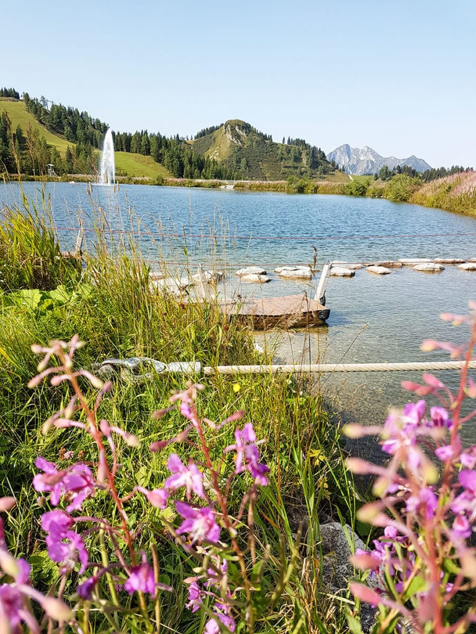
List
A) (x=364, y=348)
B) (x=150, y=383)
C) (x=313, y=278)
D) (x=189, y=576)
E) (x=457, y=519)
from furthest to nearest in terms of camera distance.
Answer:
1. (x=313, y=278)
2. (x=364, y=348)
3. (x=150, y=383)
4. (x=189, y=576)
5. (x=457, y=519)

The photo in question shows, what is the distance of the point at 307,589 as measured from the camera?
1280 mm

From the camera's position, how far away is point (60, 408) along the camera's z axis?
7.88ft

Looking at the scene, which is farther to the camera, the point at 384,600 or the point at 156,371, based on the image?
the point at 156,371

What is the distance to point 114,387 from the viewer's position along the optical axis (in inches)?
104

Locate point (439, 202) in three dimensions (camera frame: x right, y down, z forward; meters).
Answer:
(14.40, -8.23, 30.17)

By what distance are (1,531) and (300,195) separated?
5727 cm

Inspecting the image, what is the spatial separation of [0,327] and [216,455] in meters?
1.82

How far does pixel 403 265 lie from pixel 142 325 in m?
10.5

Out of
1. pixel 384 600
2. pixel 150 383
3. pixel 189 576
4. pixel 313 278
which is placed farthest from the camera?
pixel 313 278

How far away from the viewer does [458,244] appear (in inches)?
624

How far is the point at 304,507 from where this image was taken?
221cm

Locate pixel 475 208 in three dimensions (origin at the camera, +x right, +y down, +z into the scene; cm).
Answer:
(1347, -614, 2394)

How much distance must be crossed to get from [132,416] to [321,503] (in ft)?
3.90

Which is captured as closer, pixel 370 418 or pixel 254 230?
pixel 370 418

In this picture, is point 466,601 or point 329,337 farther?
point 329,337

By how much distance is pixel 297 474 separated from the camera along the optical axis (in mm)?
2279

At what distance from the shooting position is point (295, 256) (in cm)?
1346

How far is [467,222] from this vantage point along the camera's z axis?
69.7 feet

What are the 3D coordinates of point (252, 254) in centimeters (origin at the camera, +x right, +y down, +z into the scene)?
(46, -195, 1321)

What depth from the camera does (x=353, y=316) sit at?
7.24 meters

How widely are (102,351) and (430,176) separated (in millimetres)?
71774

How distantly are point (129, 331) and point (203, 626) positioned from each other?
90.7 inches
